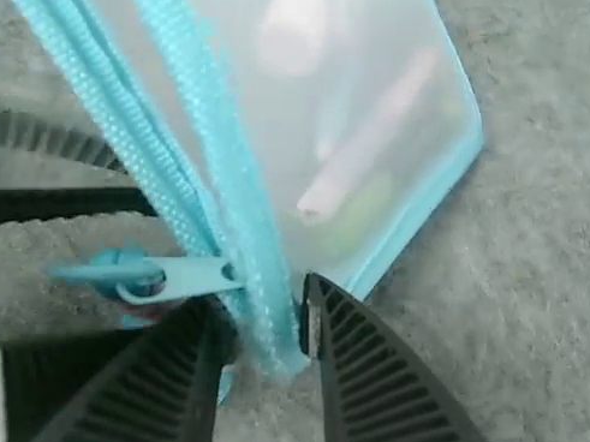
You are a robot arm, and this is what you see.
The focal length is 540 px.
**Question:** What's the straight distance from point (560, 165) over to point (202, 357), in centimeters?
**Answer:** roughly 23.8 centimeters

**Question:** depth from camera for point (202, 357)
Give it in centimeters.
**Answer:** roughly 10.2 centimeters

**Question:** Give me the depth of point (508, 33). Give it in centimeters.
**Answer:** roughly 29.1 centimeters

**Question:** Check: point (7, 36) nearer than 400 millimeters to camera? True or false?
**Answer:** true

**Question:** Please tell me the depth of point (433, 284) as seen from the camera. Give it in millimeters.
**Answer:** roughly 245 millimeters

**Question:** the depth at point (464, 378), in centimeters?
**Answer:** roughly 23.7 centimeters

